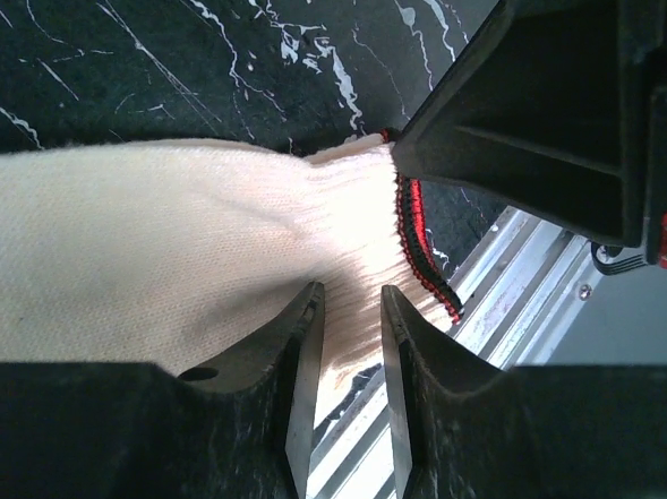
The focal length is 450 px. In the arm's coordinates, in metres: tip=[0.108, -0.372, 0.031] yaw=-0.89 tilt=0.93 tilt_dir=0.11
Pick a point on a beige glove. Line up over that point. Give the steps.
Beige glove: pixel (154, 251)
Where the gripper would land: (341, 291)
Gap right in the image: about -0.059 m
Gap up in the image: about 0.019 m
Image right, in the arm's axes = (cos(yaw), sin(yaw)) = (cos(-0.89), sin(-0.89)) = (0.629, -0.777)
Image up, in the arm's axes = (-sin(yaw), cos(yaw)) = (0.777, 0.629)
Move = gap right * image right + gap up * image up = -0.059 * (0.629, -0.777) + 0.019 * (0.777, 0.629) = (-0.022, 0.058) m
Target = tip + move = (0.108, -0.372) + (-0.022, 0.058) = (0.086, -0.314) m
Distance to move = sqrt((-0.022)^2 + 0.058^2) = 0.062 m
Already lined up (within 0.02 m)? 0.062 >= 0.02, so no
